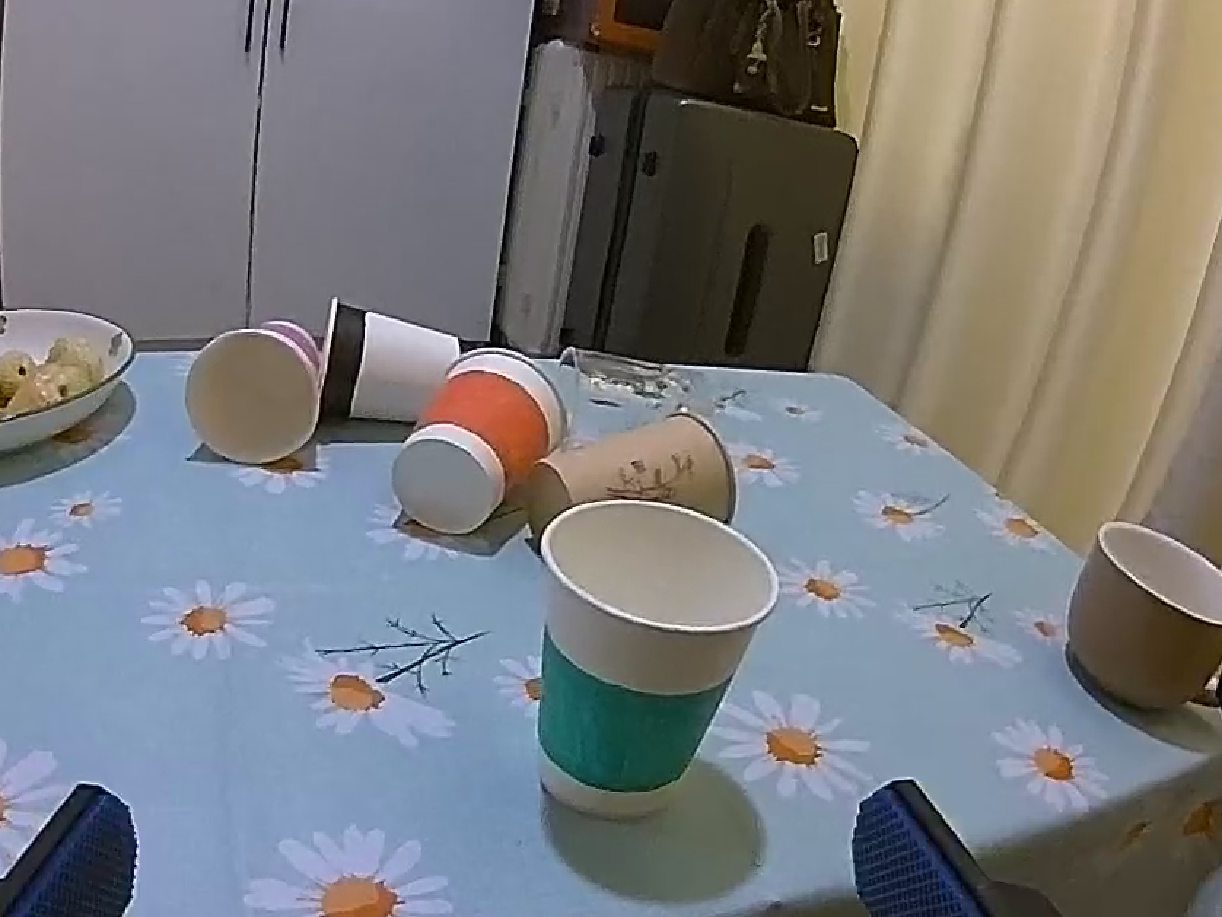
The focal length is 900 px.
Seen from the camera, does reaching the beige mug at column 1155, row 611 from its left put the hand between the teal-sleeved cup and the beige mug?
yes
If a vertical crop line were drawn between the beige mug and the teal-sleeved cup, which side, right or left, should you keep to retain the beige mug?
right
